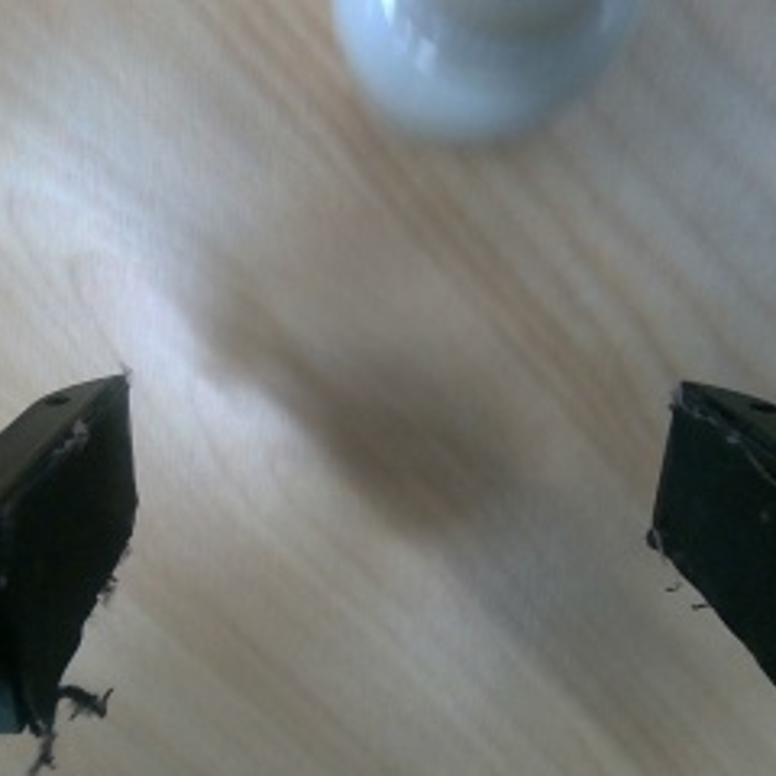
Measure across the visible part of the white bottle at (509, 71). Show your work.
True size ≈ 3.9 cm
Opposite edges: (354, 71), (596, 71)
Size in the image = 596 - 354 = 242 px
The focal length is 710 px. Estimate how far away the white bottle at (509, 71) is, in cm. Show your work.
Distance from the camera = focal length · true size / size in the image = 710 · 3.9 / 242 = 11.4 cm
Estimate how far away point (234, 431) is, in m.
0.135
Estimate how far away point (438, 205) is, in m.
0.120
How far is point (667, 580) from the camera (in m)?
0.139
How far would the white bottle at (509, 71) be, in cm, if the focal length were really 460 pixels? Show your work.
Distance from the camera = focal length · true size / size in the image = 460 · 3.9 / 242 = 7.4 cm
